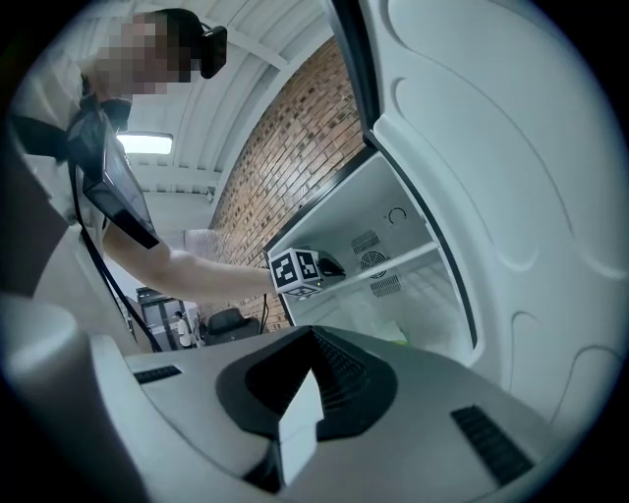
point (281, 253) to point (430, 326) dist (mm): 410
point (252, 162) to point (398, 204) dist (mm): 1161
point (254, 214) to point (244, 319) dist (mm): 833
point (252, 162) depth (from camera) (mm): 1042
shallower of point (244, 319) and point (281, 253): point (281, 253)
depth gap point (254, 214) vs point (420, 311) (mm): 750
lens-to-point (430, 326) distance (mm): 292
